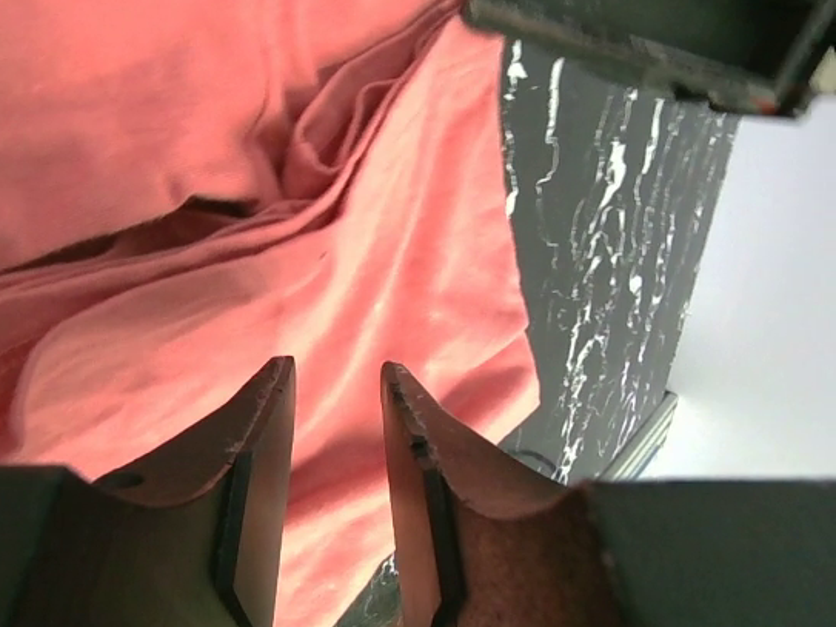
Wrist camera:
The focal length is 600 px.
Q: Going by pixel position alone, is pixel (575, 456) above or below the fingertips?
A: Pixel (575, 456) appears below the fingertips in the image.
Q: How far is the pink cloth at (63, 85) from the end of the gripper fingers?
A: Estimated at 0.088 m.
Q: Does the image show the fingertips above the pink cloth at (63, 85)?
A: No.
